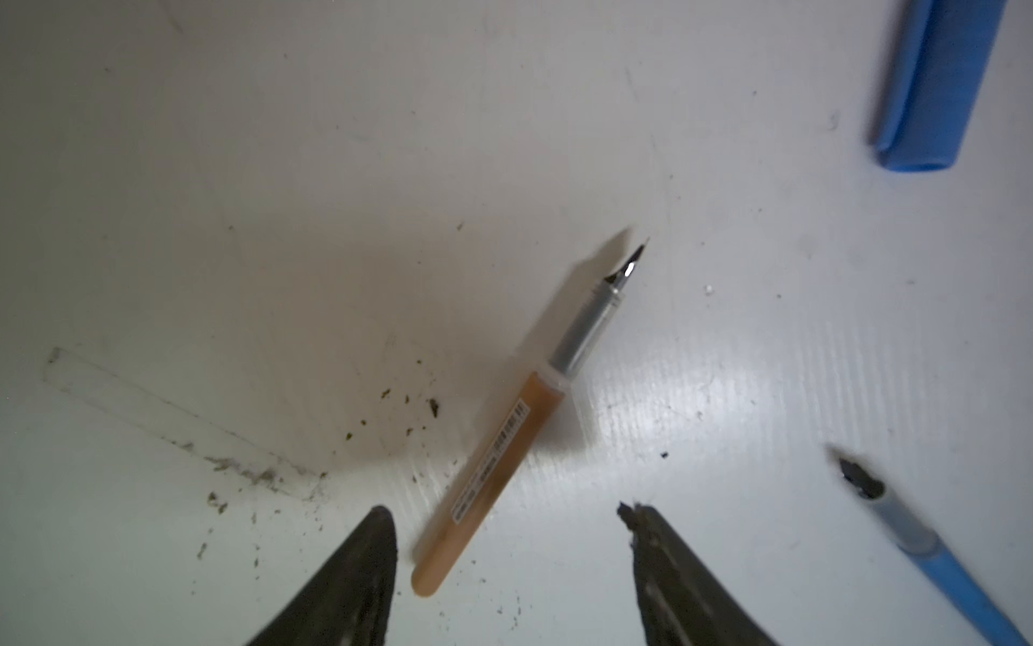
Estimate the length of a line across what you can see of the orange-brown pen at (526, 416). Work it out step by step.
Real size ≈ 13.2 cm
Edge pixels: (413, 589), (637, 248)
Size in the image = √((637 − 413)² + (589 − 248)²) = 408 px
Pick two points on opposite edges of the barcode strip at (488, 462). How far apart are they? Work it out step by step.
Real size ≈ 4.7 cm
Edge pixels: (453, 521), (525, 403)
Size in the image = √((525 − 453)² + (521 − 403)²) = 138 px
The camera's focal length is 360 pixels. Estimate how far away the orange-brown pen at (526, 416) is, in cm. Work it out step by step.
Distance = focal length × real size ÷ size in the image = 360 × 13.2 ÷ 408 = 11.6 cm
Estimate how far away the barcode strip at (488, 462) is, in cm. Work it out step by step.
Distance = focal length × real size ÷ size in the image = 360 × 4.7 ÷ 138 = 12.3 cm
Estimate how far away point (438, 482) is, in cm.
12.0
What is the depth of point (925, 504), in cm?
12.8
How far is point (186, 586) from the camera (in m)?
0.125
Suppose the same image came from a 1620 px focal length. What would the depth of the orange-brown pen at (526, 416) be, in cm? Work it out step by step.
Distance = focal length × real size ÷ size in the image = 1620 × 13.2 ÷ 408 = 52.4 cm
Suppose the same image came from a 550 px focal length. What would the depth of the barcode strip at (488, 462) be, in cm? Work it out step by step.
Distance = focal length × real size ÷ size in the image = 550 × 4.7 ÷ 138 = 18.7 cm
